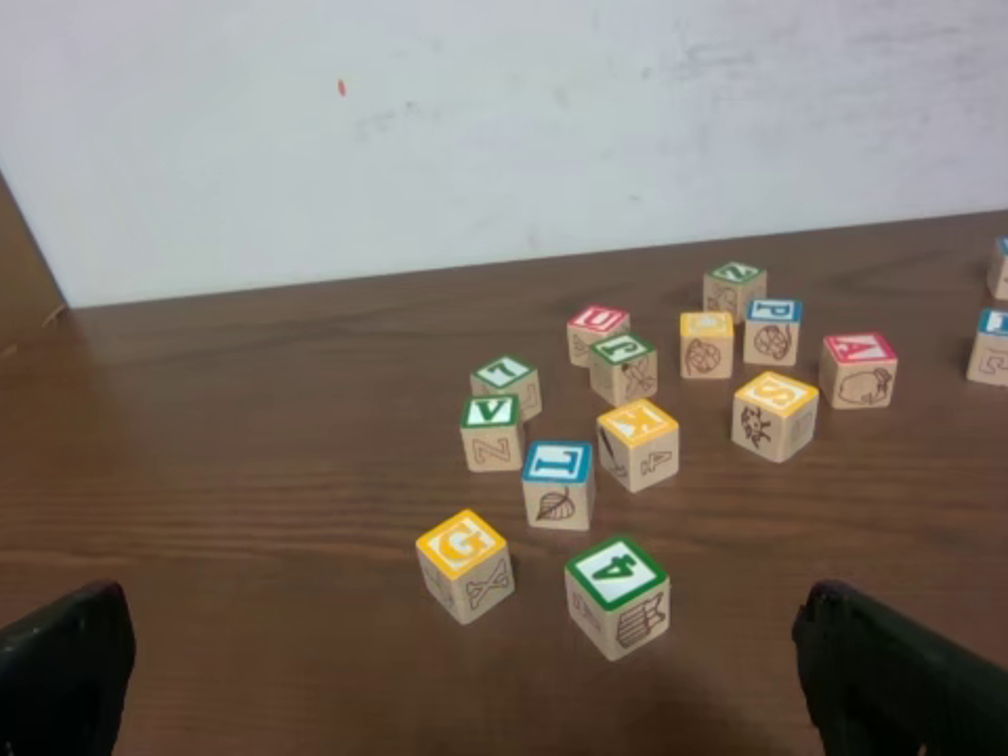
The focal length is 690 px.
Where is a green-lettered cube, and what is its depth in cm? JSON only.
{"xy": [618, 586], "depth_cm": 25.9}
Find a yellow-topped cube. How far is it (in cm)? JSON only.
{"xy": [778, 400], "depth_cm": 33.6}
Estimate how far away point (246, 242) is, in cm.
64.2
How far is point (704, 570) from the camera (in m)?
0.296
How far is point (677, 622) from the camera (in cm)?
27.6
